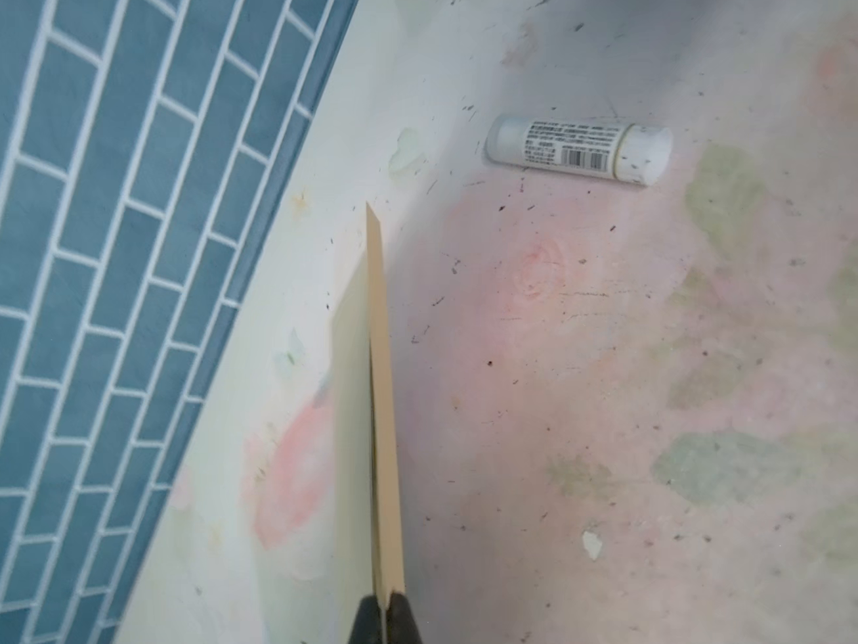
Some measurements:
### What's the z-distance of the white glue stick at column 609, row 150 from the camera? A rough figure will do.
9 inches

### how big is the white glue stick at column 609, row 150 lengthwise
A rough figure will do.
4 inches

